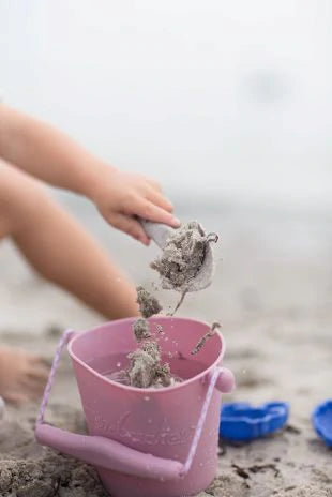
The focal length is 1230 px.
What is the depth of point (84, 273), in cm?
144.8
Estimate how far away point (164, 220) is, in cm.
125.8
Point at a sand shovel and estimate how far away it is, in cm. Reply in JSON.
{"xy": [207, 262], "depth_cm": 117.7}
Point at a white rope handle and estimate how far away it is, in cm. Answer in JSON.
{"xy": [200, 423], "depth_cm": 110.8}
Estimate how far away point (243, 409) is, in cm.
135.3
